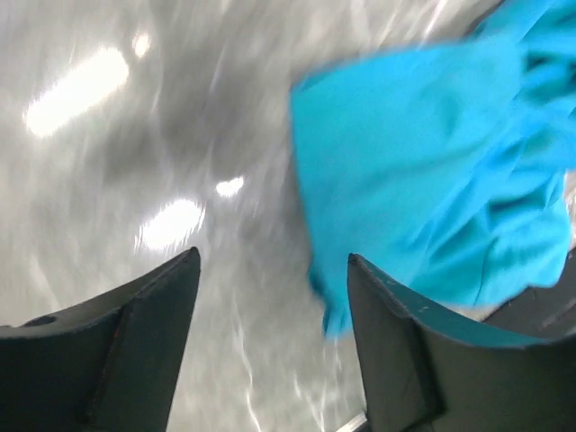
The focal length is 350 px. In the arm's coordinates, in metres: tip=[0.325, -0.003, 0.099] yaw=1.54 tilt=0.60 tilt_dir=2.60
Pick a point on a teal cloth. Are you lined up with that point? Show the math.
Teal cloth: pixel (435, 152)
Going straight down, the gripper lands at: (234, 197)
Offset right in the image ≈ 0.121 m
Offset up in the image ≈ 0.031 m
Image right, in the arm's axes = (cos(yaw), sin(yaw)) = (cos(1.54), sin(1.54)) = (0.031, 1.000)
Image up, in the arm's axes = (-sin(yaw), cos(yaw)) = (-1.000, 0.031)
Move = offset right × image right + offset up × image up = 0.121 × (0.031, 1.000) + 0.031 × (-1.000, 0.031) = (-0.027, 0.122) m
Goal = tip + move = (0.325, -0.003) + (-0.027, 0.122) = (0.298, 0.119) m
Length of the move = √((-0.027)² + 0.122²) = 0.125 m
Lined up (within 0.02 m)? 0.125 ≥ 0.02, so no
